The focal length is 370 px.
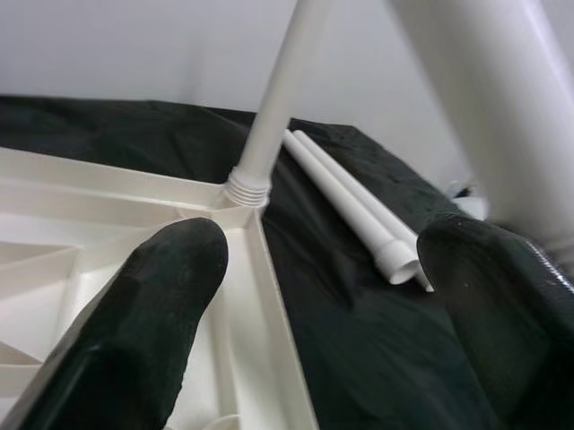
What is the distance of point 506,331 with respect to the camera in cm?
6.7

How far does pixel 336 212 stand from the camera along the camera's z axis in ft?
1.818

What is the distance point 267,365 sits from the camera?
27.1 centimetres

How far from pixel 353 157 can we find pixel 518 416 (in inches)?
27.96

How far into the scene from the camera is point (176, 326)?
0.227 ft

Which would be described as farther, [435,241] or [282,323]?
[282,323]

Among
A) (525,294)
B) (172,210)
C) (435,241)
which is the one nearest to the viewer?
(525,294)

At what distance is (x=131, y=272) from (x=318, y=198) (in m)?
0.534

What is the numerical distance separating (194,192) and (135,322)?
328mm

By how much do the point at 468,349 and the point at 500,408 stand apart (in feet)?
0.041

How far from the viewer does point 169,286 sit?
0.069 metres

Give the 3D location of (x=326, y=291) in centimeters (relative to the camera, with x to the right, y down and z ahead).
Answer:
(3.7, 8.0, 38.7)

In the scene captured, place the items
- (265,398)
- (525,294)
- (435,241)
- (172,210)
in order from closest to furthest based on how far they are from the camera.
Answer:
(525,294) < (435,241) < (265,398) < (172,210)

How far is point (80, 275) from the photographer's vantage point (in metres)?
0.257

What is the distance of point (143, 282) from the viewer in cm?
6.7

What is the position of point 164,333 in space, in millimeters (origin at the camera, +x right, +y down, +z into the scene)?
(-23, 21, 66)

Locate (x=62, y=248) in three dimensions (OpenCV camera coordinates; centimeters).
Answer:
(-16.0, 2.2, 25.3)

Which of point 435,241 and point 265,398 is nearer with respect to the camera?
point 435,241

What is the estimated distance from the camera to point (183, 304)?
0.239 feet

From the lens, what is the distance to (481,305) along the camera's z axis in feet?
0.242

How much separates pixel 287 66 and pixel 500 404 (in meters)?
0.317

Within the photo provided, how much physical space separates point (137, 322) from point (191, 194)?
0.328 metres

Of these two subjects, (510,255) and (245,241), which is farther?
(245,241)
